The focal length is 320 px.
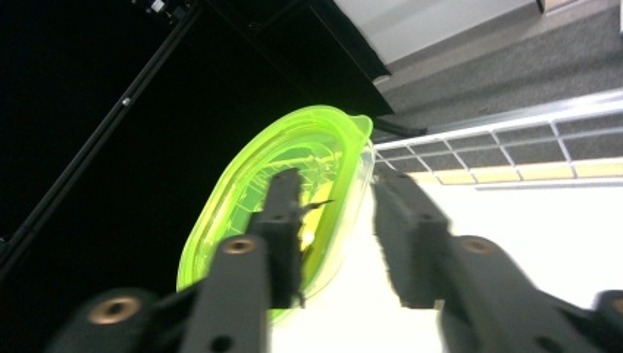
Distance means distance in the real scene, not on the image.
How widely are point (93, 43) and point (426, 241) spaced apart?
1.225m

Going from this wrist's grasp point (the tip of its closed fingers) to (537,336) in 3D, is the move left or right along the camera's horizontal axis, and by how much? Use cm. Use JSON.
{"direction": "right", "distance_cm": 2.5}

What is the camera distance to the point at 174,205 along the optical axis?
3.623 feet

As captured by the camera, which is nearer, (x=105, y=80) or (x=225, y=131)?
(x=105, y=80)

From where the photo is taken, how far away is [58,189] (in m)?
0.924

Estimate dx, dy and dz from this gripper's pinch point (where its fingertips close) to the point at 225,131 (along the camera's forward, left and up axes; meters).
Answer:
(1.080, 0.325, 0.179)

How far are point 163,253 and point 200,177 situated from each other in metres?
0.289

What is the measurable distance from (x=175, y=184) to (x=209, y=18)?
1.922ft

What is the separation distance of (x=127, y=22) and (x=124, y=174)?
495 millimetres

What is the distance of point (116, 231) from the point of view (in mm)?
1001

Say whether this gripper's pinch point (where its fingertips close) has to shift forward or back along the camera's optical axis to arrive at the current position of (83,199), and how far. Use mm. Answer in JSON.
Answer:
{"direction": "forward", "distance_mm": 839}

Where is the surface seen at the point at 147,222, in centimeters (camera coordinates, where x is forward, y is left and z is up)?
(105.6, 54.0, -15.1)

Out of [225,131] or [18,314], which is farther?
[225,131]

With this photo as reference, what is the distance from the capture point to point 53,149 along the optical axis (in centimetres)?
93.2

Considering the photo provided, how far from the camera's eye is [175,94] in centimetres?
109.2

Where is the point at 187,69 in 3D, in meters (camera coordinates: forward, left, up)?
(1.097, 0.424, 0.371)

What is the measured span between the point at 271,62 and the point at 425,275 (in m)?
1.207

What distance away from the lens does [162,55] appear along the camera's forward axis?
1048 mm

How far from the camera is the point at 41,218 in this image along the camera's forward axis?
0.892 metres

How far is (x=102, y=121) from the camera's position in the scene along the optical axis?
1.013 meters

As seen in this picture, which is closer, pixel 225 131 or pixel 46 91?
pixel 46 91

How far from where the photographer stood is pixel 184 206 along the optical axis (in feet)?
3.687

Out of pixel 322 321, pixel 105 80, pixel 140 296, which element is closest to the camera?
pixel 140 296

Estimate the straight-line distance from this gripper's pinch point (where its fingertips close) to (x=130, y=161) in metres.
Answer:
1.094

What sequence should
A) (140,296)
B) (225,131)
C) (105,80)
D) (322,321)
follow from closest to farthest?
(140,296) → (322,321) → (105,80) → (225,131)

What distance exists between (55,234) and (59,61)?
0.507 meters

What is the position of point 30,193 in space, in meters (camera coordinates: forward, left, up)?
(0.891, 0.789, -0.045)
